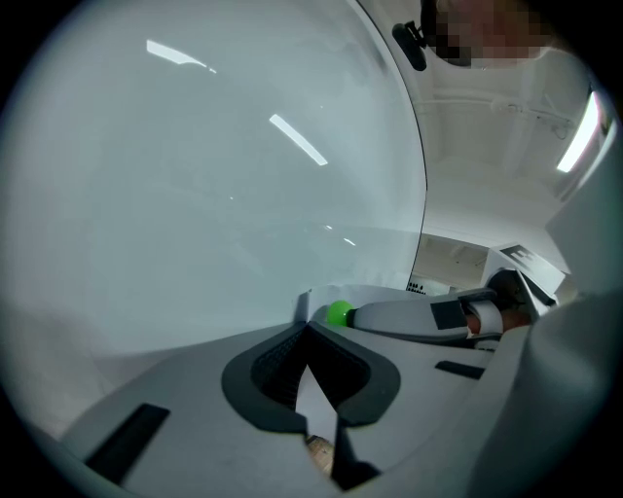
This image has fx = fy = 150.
> Tell me how far into the scene the spot at pixel (x=231, y=164) sits, measured from the camera. Reply in plain English.
The spot at pixel (x=231, y=164) sits about 5.2 centimeters away.
> depth from camera for the spot at pixel (x=280, y=154)
Reply in plain English.
It's about 6.8 centimeters away.
> The spot at pixel (x=368, y=131) closer than 20 centimeters to the lens? Write 1 for yes and 0 for no.
1
> At what distance from the camera does the spot at pixel (x=383, y=326) appear? Reply in plain English.
It's roughly 7.6 centimeters from the lens.
> Does the spot at pixel (x=354, y=196) or the spot at pixel (x=345, y=141) sit farther from the camera? Reply in plain English.
It would be the spot at pixel (x=354, y=196).
